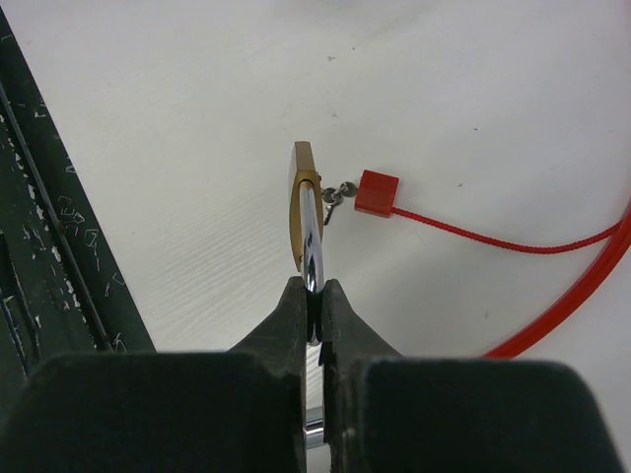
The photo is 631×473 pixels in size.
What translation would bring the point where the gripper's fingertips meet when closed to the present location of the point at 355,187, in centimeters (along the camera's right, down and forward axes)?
(3.2, -6.4, 18.4)

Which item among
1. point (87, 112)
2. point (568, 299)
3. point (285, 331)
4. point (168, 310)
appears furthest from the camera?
point (87, 112)

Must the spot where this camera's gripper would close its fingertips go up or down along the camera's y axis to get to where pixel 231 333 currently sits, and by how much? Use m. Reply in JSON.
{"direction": "down", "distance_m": 0.058}

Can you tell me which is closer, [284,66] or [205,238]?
[205,238]

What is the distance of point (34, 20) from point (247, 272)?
37.0 cm

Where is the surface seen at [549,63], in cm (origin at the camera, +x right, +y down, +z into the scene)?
(21.1, -16.3, 35.0)

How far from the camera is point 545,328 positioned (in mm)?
292

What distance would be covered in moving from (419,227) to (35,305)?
34.3 centimetres

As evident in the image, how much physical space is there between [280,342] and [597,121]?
0.376m

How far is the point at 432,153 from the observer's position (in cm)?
34.0

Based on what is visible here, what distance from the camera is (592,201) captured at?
319 millimetres

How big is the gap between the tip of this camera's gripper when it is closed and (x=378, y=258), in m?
0.180

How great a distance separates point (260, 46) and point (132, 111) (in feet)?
0.463

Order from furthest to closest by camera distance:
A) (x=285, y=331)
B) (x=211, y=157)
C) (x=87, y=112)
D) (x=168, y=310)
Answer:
(x=87, y=112), (x=211, y=157), (x=168, y=310), (x=285, y=331)

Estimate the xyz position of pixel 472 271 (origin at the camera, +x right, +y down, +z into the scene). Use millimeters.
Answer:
(125, 25, 314)

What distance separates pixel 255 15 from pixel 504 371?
0.436 m

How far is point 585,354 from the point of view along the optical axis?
29.3 centimetres

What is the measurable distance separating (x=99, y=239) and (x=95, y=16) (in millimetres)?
243

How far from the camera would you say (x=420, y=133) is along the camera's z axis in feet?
1.131

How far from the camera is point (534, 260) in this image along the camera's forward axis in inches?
12.27

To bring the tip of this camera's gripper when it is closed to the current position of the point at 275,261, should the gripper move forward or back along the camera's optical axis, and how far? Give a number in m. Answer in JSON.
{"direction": "forward", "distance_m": 0.180}

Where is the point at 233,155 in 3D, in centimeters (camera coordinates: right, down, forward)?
(-7.9, -7.9, 35.5)

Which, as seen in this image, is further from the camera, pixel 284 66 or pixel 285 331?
pixel 284 66

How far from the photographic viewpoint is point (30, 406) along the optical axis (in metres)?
0.032

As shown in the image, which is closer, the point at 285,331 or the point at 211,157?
the point at 285,331

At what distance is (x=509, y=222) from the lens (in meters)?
0.320

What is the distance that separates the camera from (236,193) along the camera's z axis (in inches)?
13.65
